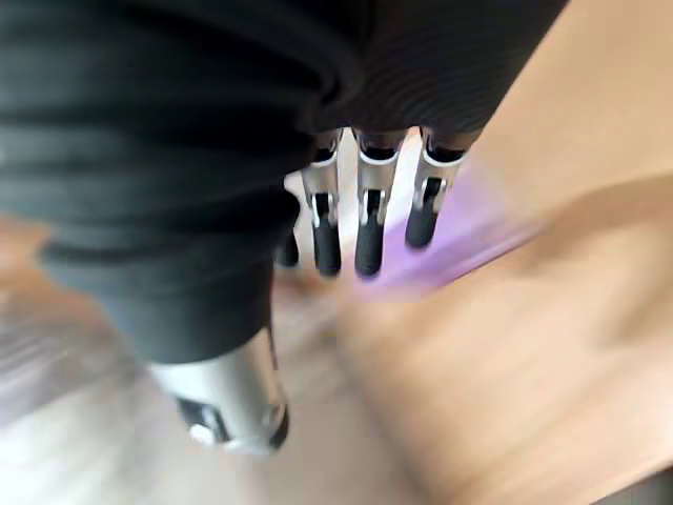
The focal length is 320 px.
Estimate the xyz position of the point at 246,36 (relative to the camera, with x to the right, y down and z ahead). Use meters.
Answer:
(-0.011, -0.032, 0.044)

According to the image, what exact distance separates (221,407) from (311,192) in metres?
0.09

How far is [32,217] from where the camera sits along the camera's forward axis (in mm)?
53

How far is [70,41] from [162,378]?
0.07 metres

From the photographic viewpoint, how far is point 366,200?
0.15m

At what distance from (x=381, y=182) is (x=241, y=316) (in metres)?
0.09

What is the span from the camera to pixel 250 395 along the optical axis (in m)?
0.09

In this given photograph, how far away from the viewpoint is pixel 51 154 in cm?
4.6

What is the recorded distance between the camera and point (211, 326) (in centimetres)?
7.1

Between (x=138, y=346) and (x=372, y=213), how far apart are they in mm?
119

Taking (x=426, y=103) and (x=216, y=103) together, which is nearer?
(x=216, y=103)

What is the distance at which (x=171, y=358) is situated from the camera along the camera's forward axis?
0.245 ft

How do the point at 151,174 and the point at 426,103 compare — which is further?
the point at 426,103

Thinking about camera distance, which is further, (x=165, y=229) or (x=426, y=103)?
(x=426, y=103)

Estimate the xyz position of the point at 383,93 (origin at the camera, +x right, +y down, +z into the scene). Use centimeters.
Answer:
(1.2, -3.8, 7.1)

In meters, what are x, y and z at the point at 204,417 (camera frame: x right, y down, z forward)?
(-0.035, 0.043, 0.091)

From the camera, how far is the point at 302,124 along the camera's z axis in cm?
6.1

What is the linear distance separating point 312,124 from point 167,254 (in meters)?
0.04

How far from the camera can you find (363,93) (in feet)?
0.23

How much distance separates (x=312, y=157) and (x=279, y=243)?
2.0cm

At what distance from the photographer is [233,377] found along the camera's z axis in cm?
8.0
